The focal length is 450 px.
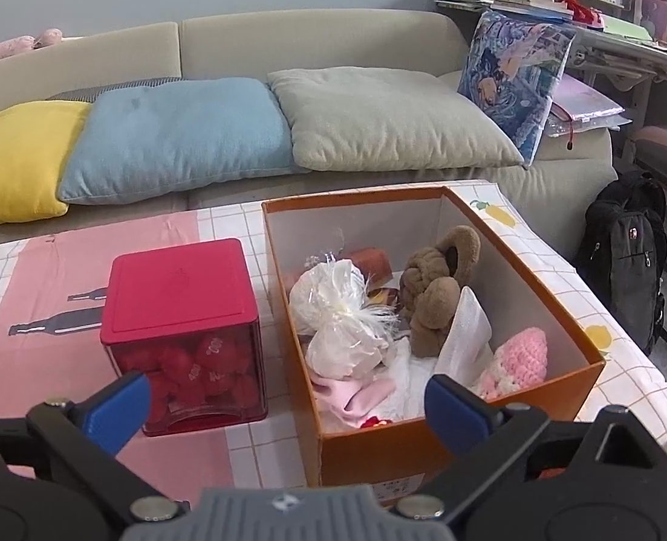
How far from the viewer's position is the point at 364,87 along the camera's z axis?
887mm

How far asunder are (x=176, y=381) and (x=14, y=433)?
277 mm

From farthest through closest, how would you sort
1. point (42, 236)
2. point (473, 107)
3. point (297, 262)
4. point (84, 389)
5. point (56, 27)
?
point (56, 27), point (473, 107), point (42, 236), point (297, 262), point (84, 389)

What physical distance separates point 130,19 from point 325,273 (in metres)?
1.405

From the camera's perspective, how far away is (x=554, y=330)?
343 mm

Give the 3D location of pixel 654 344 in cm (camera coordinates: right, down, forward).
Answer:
(85.9, 19.2, 97.1)

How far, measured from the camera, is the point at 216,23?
49.39 inches

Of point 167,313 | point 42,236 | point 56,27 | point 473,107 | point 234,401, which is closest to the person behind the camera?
point 167,313

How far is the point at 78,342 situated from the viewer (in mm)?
451

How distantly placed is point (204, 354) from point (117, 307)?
7.9 cm

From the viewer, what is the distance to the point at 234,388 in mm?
358

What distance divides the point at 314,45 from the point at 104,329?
50.19 inches

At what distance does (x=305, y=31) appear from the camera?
1.308 m

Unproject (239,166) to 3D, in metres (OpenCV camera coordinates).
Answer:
(-0.157, -0.178, 0.747)

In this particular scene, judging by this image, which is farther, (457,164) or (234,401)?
(457,164)

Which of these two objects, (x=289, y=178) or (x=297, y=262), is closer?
(x=297, y=262)

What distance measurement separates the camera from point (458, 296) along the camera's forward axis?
38.8 centimetres

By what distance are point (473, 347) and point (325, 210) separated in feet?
0.720

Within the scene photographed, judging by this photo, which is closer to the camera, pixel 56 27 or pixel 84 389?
pixel 84 389

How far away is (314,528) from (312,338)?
0.306 metres

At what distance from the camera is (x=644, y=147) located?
1.260m

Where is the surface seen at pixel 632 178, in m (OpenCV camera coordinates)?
(0.748, -0.225, 0.933)

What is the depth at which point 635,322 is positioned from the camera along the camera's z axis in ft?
2.953
